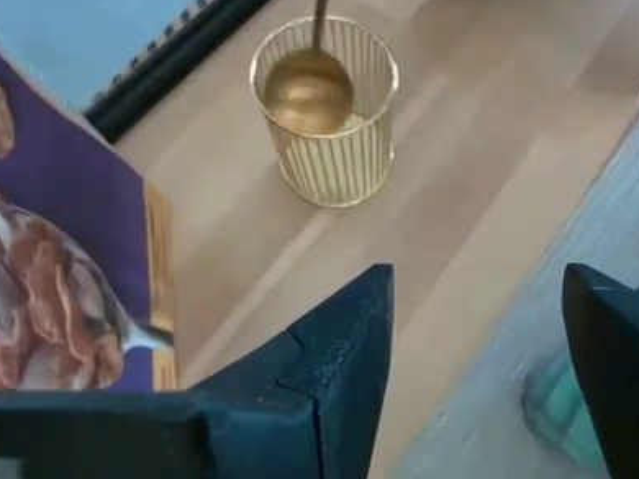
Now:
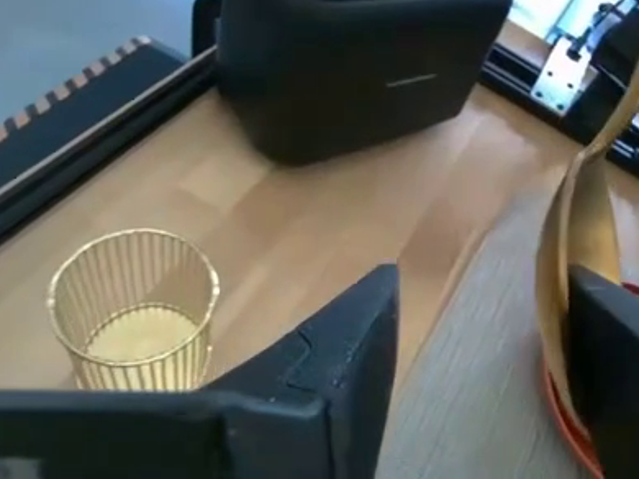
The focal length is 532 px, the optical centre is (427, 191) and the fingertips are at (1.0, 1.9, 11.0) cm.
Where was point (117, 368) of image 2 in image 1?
[311, 139]
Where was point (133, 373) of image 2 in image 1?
[325, 145]
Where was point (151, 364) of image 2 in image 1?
[340, 139]
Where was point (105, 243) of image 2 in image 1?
[295, 26]
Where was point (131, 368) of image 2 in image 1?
[323, 140]
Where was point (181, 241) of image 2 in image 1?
[361, 32]
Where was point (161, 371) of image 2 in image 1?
[349, 152]
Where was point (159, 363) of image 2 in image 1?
[347, 139]
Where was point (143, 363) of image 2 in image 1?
[332, 137]
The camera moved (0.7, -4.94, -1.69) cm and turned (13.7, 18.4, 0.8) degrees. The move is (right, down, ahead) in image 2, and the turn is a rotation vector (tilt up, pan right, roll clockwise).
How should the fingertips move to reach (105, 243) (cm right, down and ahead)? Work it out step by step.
Match in image 1: (295, 26)
Lens distortion: small
Without the rotation = (295, 26) rotated by (-13.7, -18.4, -0.8) degrees = (100, 149)
Shift in y = 149 - 243 = -94 px
Pixels from centre = 149 - 191 = -42 px
Depth = (focal length × move down - pixels from centre × move ahead) / shift = (532 × (-4.94) - (-42) × (-1.69)) / (-94) = (-2628.08 - 70.98) / (-94) = -2699.06 / (-94) = 28.7 cm
Right of the camera ≈ -17.6 cm
Down from the camera ≈ 2.9 cm
Offset = (right, down, depth) - fingertips = (-17.6, 2.9, 28.7) - (1.0, 1.9, 11.0) = (-18.6, 1.0, 17.7) cm
Would closing now pinch that exact spot? no
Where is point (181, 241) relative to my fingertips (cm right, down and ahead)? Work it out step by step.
Match in image 1: (361, 32)
Lens distortion: small
Without the rotation = (361, 32) rotated by (-13.7, -18.4, -0.8) degrees = (179, 158)
Shift in y = 158 - 241 = -83 px
Pixels from centre = 158 - 191 = -33 px
Depth = (focal length × move down - pixels from centre × move ahead) / shift = (532 × (-4.94) - (-33) × (-1.69)) / (-83) = (-2628.08 - 55.77) / (-83) = -2683.85 / (-83) = 32.3 cm
Right of the camera = (x - centre x) × depth / focal length = (181 - 427) × 32.3 / 532 = -14.9 cm
Down from the camera = (y - centre y) × depth / focal length = (241 - 191) × 32.3 / 532 = 3.0 cm
Offset = (right, down, depth) - fingertips = (-14.9, 3.0, 32.3) - (1.0, 1.9, 11.0) = (-15.9, 1.1, 21.3) cm
Would closing now pinch that exact spot? no
